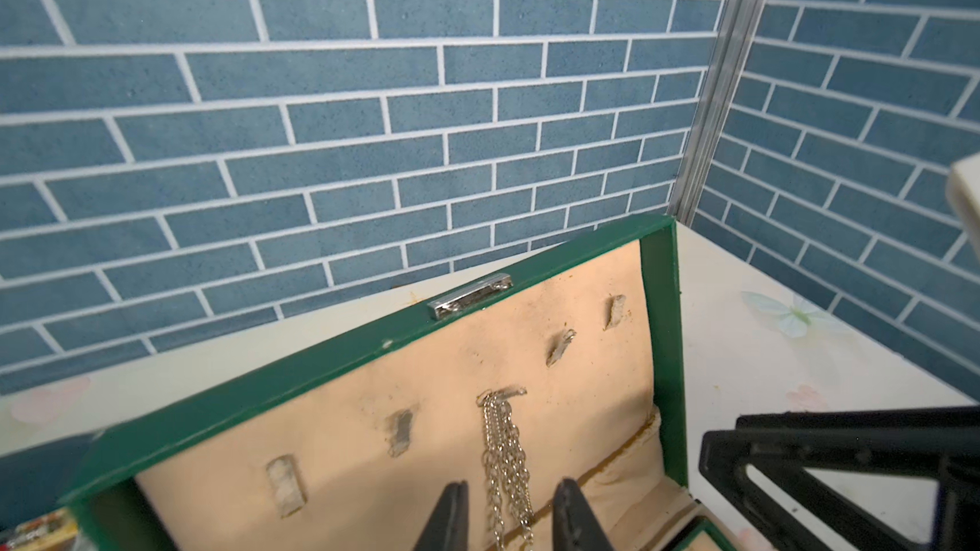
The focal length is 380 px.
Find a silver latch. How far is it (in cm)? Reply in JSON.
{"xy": [471, 294], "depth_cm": 13.6}
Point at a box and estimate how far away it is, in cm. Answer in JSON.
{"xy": [360, 413], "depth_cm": 12.6}
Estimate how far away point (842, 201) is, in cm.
47.2
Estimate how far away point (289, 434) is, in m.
0.12
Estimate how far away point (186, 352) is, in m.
0.40
